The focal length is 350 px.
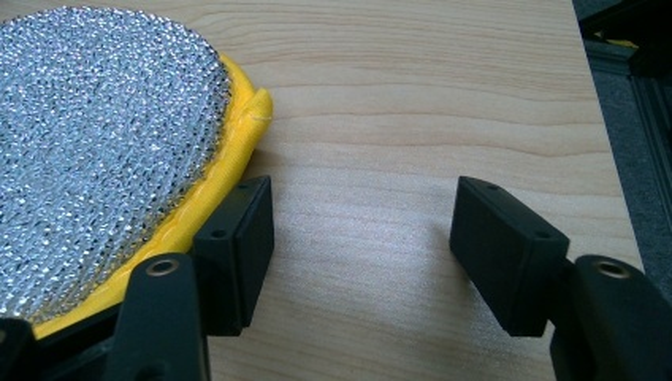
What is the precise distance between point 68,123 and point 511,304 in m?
0.12

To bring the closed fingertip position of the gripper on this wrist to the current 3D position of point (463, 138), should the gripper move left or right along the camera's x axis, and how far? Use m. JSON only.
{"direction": "right", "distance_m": 0.039}

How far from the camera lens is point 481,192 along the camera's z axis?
8.4cm

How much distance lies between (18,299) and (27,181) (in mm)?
34

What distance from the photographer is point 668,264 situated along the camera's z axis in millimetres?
800

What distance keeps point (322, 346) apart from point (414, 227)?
0.152 ft

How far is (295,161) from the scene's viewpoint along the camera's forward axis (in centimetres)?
12.5

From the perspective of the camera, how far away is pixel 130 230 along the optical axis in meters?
0.08

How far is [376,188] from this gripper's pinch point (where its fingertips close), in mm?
12

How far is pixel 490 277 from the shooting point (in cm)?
7.8

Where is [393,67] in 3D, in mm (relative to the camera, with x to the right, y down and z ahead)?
(25, -52, 147)

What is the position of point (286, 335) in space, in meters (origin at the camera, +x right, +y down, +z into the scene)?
(-0.014, 0.042, 0.098)

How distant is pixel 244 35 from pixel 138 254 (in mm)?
114

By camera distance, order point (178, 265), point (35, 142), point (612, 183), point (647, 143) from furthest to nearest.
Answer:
point (647, 143)
point (612, 183)
point (35, 142)
point (178, 265)

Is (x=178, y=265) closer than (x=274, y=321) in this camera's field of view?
Yes

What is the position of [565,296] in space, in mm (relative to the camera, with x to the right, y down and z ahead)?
(43, 20, 65)

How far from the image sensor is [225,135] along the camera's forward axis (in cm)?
10.3

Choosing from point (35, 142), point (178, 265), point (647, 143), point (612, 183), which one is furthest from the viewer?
point (647, 143)

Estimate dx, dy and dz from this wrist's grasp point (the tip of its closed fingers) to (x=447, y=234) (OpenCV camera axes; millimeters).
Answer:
(28, 8, 0)

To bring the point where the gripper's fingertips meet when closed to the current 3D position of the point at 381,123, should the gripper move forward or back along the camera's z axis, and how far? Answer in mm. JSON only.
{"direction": "forward", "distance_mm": 21}

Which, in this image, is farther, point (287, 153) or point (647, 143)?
point (647, 143)

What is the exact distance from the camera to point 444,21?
6.40 inches

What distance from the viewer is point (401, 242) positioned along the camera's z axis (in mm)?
111

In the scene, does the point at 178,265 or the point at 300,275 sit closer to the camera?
the point at 178,265

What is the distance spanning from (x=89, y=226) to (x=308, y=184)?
6.3 cm

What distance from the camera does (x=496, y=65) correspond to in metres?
0.15

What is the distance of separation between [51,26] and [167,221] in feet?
0.29
